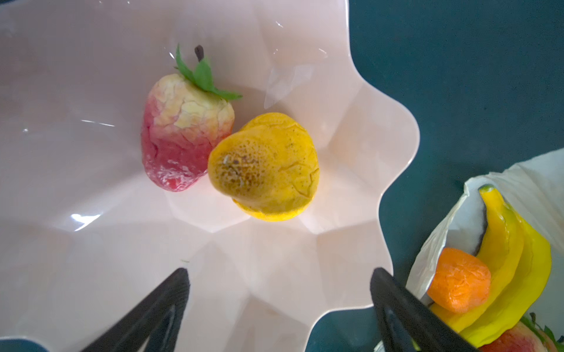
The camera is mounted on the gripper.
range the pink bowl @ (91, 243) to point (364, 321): 10.3 in
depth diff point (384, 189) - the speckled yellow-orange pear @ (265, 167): 1.6 in
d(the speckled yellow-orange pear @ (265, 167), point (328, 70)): 3.0 in
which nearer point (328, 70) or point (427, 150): point (328, 70)
